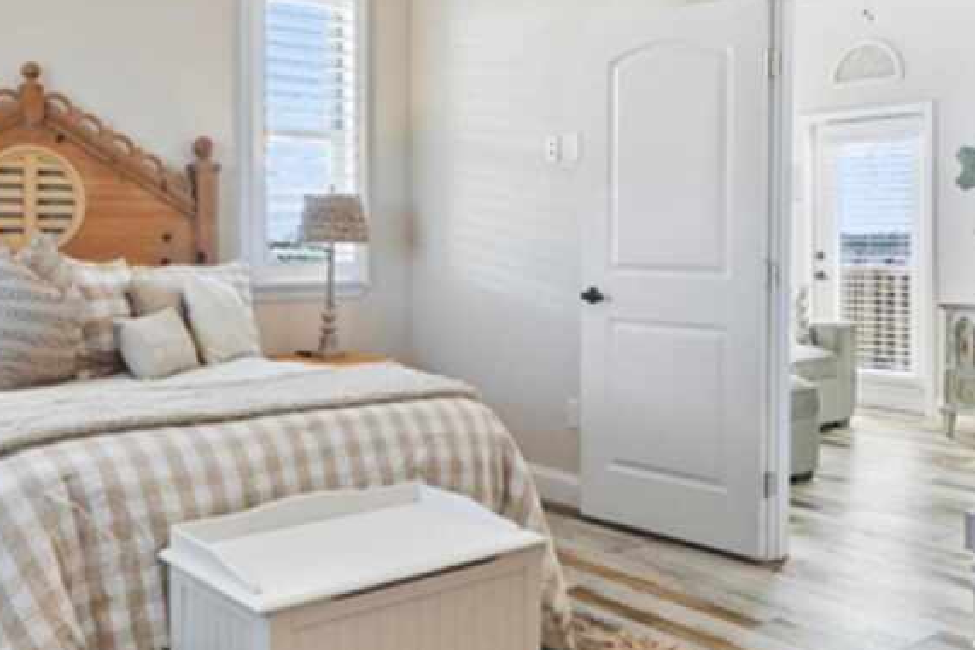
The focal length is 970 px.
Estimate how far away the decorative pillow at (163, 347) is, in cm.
357.8
